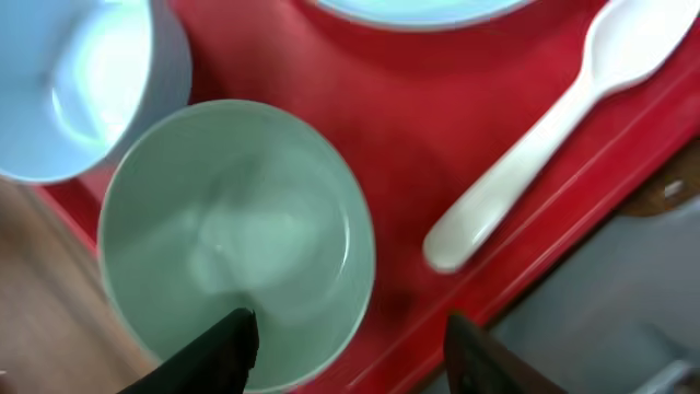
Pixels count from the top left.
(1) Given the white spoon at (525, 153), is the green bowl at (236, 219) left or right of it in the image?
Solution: Left.
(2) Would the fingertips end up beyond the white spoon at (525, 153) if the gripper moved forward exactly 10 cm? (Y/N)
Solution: Y.
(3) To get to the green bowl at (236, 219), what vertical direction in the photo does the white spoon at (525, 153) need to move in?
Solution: Down.
